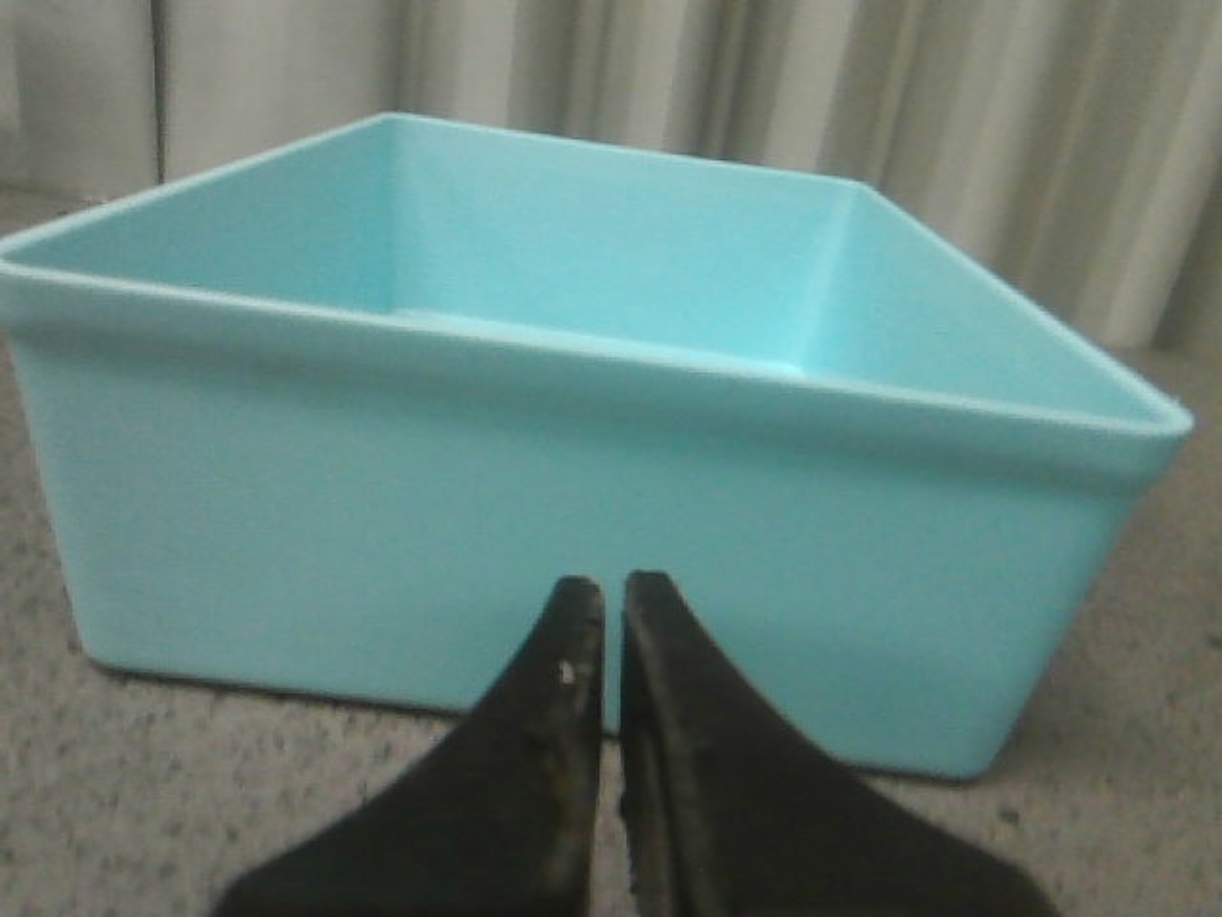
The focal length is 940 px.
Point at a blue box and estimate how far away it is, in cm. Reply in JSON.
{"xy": [384, 373], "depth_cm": 18.5}
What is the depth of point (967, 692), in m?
0.219
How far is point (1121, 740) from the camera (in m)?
0.264
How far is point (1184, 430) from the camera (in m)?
0.189
